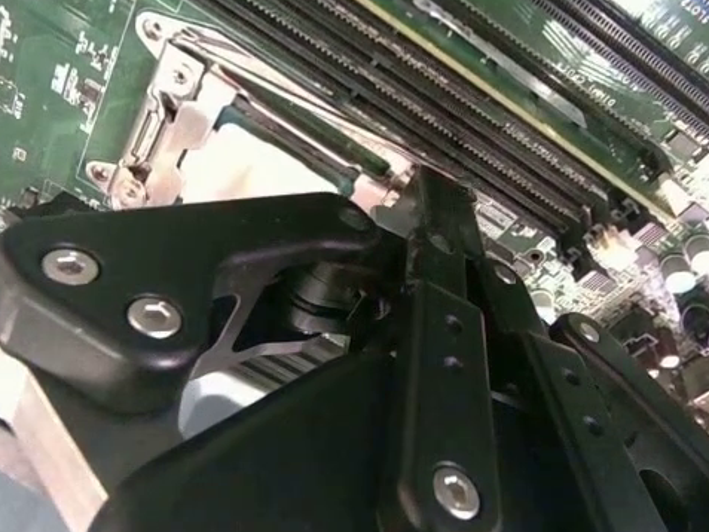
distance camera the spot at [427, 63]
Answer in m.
Approx. 0.146 m

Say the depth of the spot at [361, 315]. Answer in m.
Approx. 0.120 m

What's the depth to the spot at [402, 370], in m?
Approx. 0.083 m

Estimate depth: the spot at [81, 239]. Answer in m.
Approx. 0.080 m

